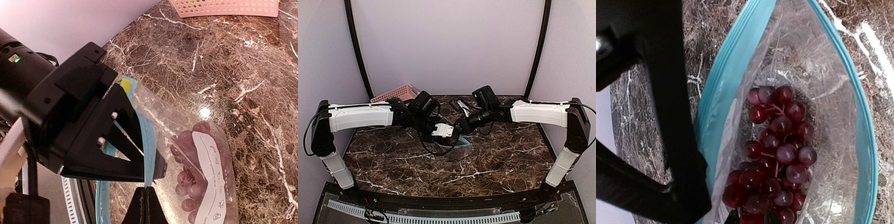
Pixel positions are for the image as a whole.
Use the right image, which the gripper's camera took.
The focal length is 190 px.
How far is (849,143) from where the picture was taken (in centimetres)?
18.2

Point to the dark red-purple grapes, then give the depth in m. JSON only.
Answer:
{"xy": [777, 144], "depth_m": 0.182}

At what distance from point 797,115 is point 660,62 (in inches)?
6.17

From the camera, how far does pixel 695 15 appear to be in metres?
0.306

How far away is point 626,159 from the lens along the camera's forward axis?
0.406 meters

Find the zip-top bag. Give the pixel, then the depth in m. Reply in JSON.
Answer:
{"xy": [834, 90], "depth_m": 0.192}

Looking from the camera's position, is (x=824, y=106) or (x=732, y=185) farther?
(x=824, y=106)

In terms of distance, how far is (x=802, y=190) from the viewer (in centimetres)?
20.3

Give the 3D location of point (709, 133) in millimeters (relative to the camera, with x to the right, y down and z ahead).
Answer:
(-13, 8, 67)

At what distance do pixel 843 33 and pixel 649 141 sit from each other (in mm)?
390

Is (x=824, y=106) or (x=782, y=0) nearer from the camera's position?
(x=824, y=106)

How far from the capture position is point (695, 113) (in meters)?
0.289

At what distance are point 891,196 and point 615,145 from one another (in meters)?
0.615

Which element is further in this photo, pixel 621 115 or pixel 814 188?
pixel 621 115

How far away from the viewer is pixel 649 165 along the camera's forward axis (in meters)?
0.351

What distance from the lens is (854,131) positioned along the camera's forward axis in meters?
0.179

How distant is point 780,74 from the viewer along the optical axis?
22.4cm

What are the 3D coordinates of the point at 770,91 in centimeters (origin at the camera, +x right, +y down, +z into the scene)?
(2.8, -2.2, 19.6)

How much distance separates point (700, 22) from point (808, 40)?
19.3 cm
